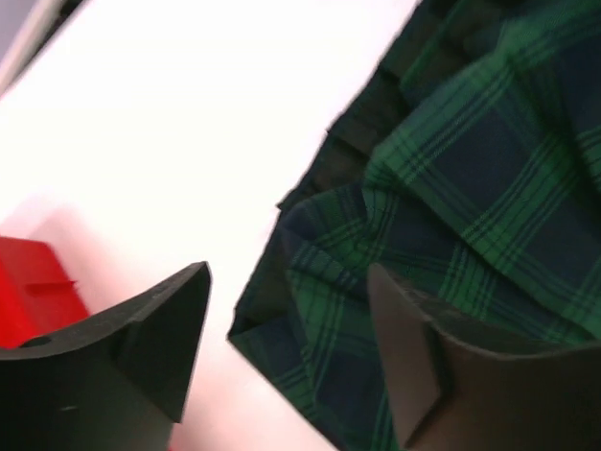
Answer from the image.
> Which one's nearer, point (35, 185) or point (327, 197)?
Point (327, 197).
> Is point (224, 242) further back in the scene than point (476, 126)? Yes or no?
Yes.
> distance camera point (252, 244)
About 306mm.
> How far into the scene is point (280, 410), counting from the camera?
About 286mm.
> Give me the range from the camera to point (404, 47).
About 282mm.
